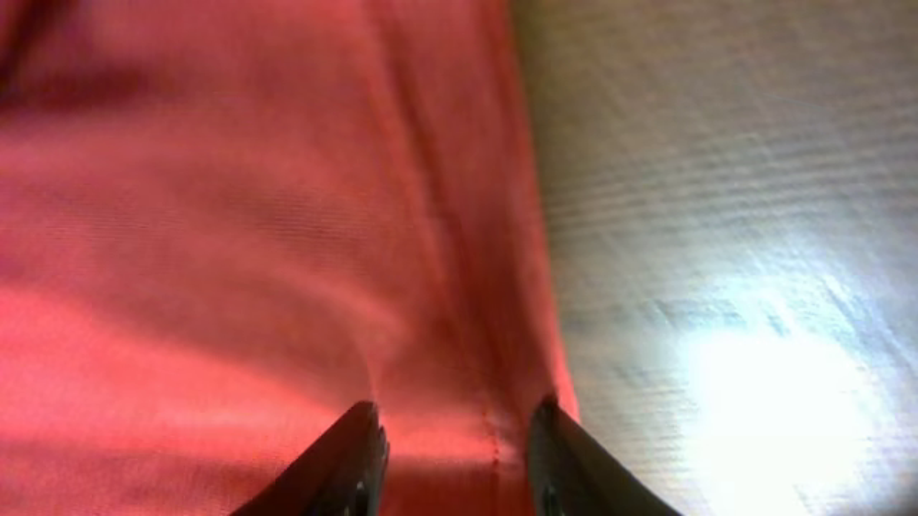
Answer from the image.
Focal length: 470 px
The gripper-frame move from the fingertips to the hemmed red fabric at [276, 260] is 1.4 in left, 1.3 in up and 0.5 in forward.
